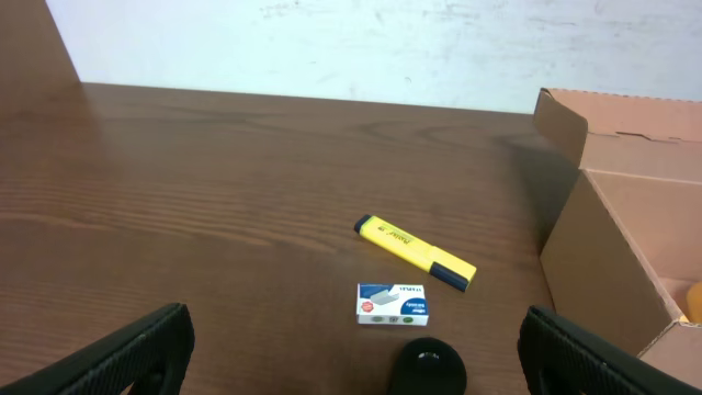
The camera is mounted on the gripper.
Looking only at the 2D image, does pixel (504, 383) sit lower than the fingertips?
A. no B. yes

B.

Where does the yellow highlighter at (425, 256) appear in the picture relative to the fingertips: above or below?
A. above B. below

A.

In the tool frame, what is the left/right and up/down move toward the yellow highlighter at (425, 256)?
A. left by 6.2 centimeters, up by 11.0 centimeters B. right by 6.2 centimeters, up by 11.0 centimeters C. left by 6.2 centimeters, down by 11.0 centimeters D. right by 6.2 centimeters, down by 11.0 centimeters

D.

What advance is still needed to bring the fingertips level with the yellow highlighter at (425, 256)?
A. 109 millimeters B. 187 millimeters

B.

